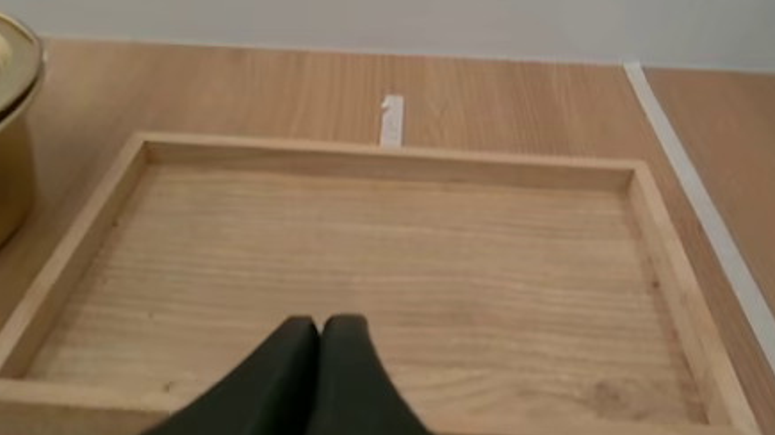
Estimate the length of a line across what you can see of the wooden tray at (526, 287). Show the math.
Physical size ≈ 25.9 cm
Edges: (31, 289), (714, 327)
Apparent size = √((714 - 31)² + (327 - 289)²) = 684 px
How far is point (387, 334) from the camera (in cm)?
27.1
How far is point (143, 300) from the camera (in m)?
0.279
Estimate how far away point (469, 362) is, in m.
0.261
